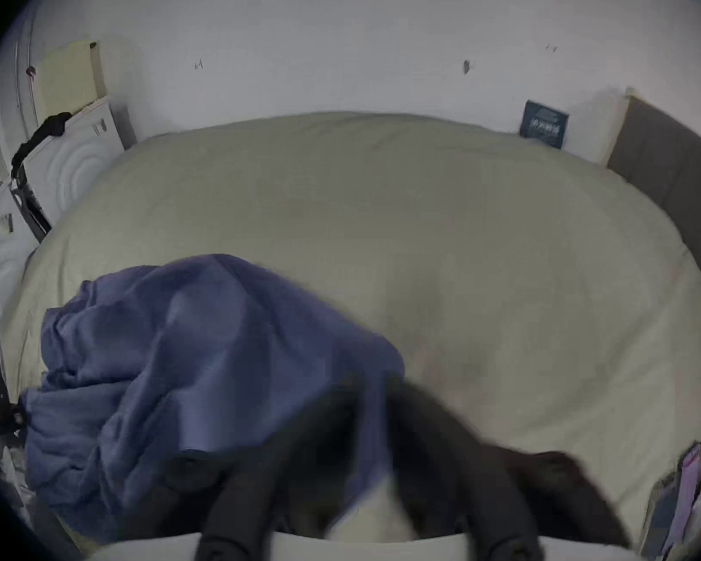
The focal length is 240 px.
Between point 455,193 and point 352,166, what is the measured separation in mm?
145

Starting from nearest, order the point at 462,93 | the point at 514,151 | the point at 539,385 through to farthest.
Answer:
the point at 539,385 < the point at 514,151 < the point at 462,93

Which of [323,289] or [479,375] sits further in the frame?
[323,289]

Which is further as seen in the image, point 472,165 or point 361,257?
point 472,165

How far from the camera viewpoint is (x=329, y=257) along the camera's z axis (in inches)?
8.66

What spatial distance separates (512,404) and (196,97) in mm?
1267

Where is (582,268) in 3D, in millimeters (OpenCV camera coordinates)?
(246, -9, 181)

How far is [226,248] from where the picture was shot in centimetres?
23.8

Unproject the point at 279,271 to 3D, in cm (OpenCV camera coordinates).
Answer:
(-6.4, -0.8, 21.5)

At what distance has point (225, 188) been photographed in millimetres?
315

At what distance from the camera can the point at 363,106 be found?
2.089 feet

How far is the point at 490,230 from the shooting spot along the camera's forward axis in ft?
0.731

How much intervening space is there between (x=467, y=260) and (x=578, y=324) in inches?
4.83

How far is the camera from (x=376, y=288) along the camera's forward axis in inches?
7.77

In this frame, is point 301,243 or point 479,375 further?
point 301,243

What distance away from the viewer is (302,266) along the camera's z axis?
0.216m

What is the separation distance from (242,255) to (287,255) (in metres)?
0.050

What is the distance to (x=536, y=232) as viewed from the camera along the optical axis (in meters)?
0.216

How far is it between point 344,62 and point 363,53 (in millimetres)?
67

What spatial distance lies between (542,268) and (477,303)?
8.9 centimetres

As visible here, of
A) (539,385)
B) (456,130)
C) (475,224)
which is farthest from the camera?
(456,130)

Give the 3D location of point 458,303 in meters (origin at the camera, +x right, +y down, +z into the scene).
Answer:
(0.085, 0.019, 0.181)

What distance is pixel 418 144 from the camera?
14.00 inches
